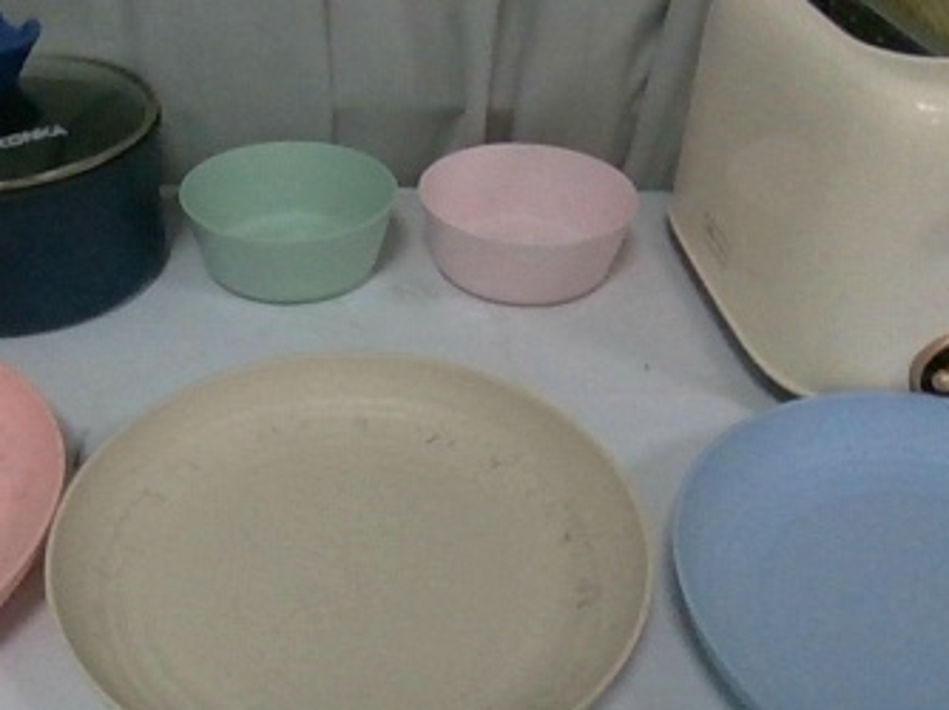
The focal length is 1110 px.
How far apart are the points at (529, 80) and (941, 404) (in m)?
0.28
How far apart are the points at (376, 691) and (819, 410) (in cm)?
24.0
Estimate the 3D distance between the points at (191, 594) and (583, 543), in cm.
15.6
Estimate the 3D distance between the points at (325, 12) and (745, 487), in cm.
34.8
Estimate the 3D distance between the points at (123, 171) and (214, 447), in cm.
15.3
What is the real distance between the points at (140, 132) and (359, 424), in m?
0.20
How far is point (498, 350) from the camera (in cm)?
57.0
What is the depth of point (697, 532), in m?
0.43
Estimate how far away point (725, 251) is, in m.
0.57
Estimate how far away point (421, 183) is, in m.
0.61
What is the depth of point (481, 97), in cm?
64.4
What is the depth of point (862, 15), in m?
0.54
